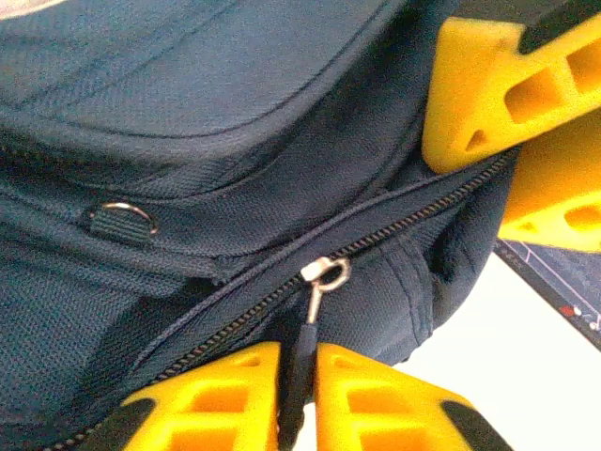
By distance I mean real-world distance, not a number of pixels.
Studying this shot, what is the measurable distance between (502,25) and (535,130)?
0.026m

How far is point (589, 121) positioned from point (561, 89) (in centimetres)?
3.0

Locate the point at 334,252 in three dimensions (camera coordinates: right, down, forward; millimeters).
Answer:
(9, 6, 87)

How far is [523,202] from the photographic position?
10.2cm

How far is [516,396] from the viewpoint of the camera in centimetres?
15.1

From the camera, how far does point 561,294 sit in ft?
0.603

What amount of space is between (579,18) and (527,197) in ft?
0.157

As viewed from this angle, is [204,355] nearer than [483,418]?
No

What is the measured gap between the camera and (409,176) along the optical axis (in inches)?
4.00

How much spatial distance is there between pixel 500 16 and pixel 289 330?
0.267 feet

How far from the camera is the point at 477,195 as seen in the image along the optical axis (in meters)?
0.102

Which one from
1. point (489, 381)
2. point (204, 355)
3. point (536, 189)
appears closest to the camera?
point (204, 355)

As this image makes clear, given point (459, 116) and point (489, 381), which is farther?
point (489, 381)

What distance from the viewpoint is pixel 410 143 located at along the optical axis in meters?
0.104

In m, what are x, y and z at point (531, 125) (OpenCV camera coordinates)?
(0.054, -0.024, 0.083)

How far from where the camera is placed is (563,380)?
0.547 feet

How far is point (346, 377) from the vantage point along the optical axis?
0.240 feet
